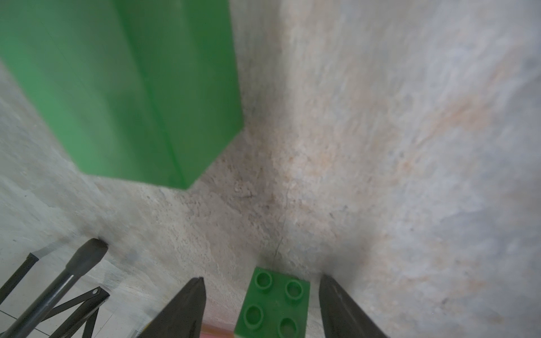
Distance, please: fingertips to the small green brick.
11 mm
